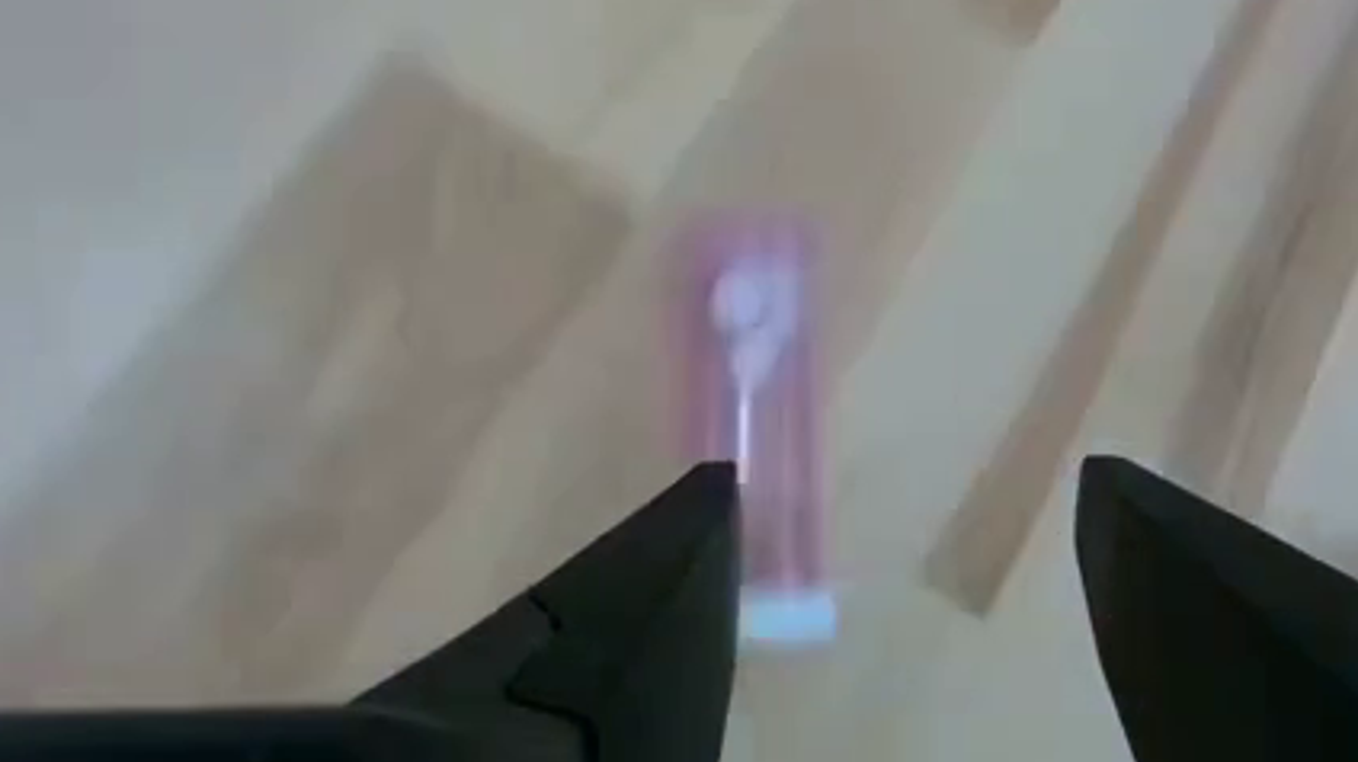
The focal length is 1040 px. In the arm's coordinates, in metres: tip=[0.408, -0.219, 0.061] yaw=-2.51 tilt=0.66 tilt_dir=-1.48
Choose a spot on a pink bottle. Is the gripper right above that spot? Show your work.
Pink bottle: pixel (760, 421)
Where the gripper would land: (726, 521)
Offset right in the picture ≈ 0.005 m
Offset up in the picture ≈ 0.016 m
Picture right, in the arm's axes = (cos(yaw), sin(yaw)) = (cos(-2.51), sin(-2.51)) = (-0.807, -0.590)
Picture up, in the arm's axes = (-sin(yaw), cos(yaw)) = (0.590, -0.807)
Move = offset right · picture right + offset up · picture up = 0.005 · (-0.807, -0.590) + 0.016 · (0.590, -0.807) = (0.005, -0.016) m
Target = tip + move = (0.408, -0.219) + (0.005, -0.016) = (0.413, -0.235) m
Distance to move = √(0.005² + (-0.016)²) = 0.017 m
Lined up (within 0.02 m)? 0.017 < 0.02, so yes
